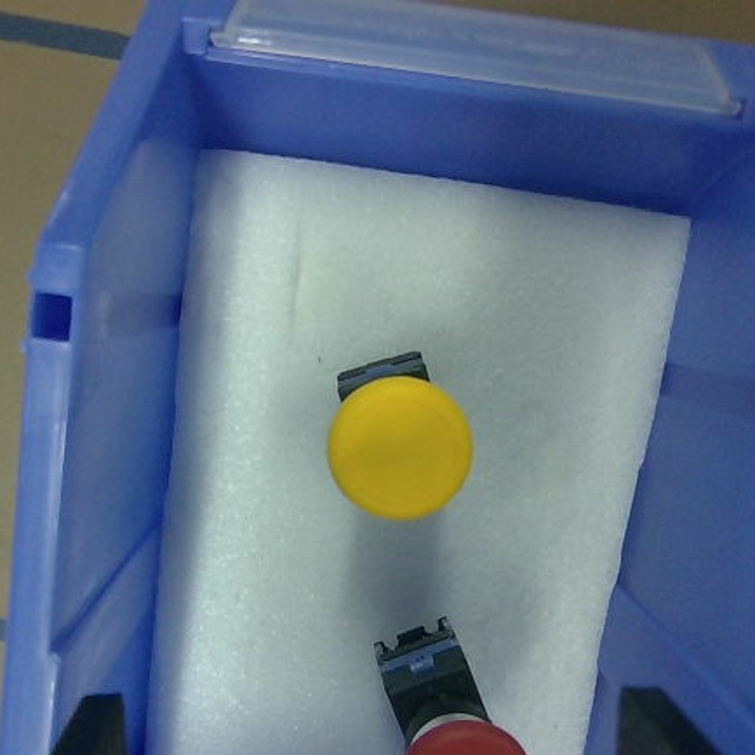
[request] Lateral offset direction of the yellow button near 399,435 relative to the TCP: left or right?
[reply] right
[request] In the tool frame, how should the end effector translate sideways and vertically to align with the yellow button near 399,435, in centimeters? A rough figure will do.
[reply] 1 to the right / 5 up
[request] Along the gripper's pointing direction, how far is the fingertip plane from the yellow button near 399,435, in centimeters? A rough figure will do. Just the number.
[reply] 5
